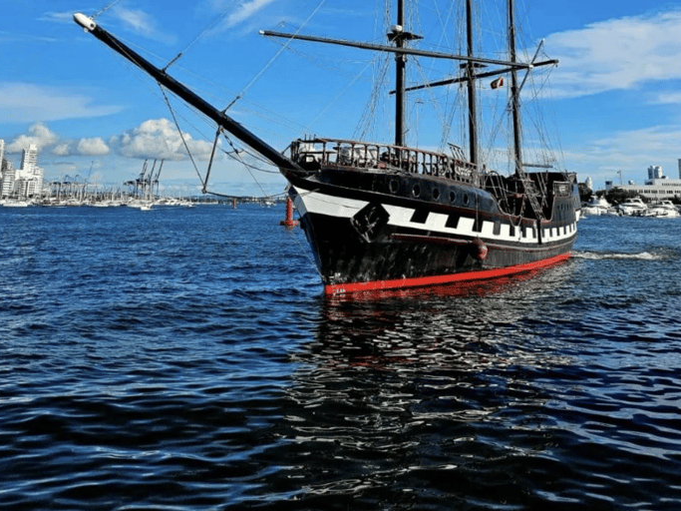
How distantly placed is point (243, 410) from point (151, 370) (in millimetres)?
2879

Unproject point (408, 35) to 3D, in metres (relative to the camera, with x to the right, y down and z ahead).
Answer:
(2.92, -9.45, 22.77)

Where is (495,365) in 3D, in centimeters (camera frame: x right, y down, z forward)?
(292, 208, 997)

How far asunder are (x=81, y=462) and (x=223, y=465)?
1.60 m

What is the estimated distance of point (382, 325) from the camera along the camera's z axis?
13686 mm

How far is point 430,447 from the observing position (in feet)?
20.7

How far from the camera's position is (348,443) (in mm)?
6464

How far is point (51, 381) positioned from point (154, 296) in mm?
9880

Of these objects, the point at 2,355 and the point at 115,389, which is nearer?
the point at 115,389

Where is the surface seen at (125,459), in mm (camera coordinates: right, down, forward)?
(-2414, 2288, 6029)

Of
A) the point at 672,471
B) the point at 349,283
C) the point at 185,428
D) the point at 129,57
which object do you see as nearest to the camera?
the point at 672,471

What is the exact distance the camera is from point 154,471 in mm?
5713

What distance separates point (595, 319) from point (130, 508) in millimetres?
13203

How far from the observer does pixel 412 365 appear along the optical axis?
395 inches

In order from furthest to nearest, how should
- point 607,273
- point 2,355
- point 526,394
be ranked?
1. point 607,273
2. point 2,355
3. point 526,394

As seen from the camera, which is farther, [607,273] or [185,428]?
[607,273]

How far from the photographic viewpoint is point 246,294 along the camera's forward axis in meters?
19.4

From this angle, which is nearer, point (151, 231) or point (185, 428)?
point (185, 428)

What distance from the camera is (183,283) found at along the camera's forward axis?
2214 cm

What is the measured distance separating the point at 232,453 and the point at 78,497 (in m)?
1.61

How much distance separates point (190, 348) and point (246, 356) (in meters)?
1.43

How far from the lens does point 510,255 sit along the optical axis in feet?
79.4

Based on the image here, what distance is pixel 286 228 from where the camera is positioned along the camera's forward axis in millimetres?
69406
